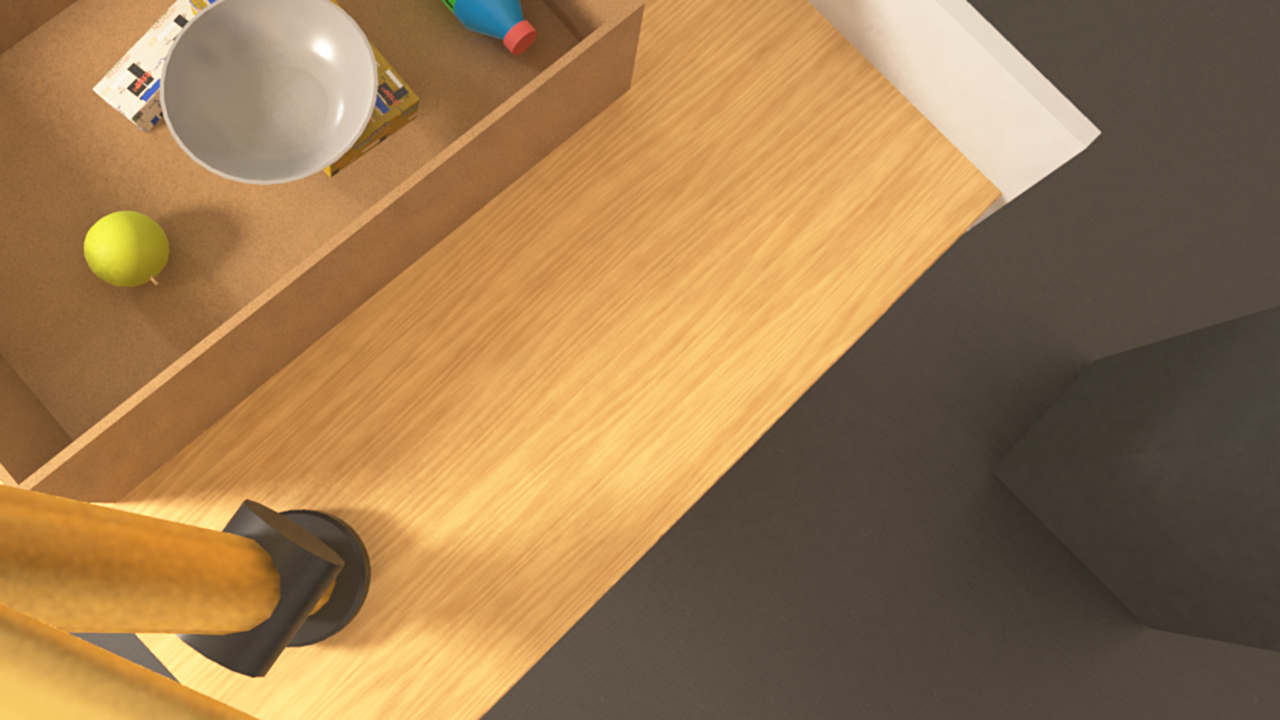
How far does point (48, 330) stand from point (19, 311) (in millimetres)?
31

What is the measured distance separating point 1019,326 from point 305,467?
3.886 feet

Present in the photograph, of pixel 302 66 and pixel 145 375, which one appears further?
pixel 145 375

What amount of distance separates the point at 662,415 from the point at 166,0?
60.6cm

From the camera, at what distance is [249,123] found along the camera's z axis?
2.786 feet

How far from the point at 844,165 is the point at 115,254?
0.661 meters

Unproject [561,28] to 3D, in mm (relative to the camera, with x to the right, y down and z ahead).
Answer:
(-76, -320, 1006)

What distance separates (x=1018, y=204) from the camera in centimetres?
170.6

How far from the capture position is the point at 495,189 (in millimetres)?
958

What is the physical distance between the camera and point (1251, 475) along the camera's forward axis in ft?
3.500

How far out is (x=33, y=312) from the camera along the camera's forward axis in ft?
3.037

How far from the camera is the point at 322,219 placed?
0.959 m

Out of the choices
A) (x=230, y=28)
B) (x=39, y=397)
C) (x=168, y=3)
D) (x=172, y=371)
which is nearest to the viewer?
(x=172, y=371)

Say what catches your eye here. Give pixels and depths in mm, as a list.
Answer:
- bowl (268, 88): 856 mm

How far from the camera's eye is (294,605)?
2.422 feet

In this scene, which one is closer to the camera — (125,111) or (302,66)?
(302,66)

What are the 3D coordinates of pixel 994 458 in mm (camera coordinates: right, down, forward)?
(557, 155, 1638)

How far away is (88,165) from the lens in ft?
3.114
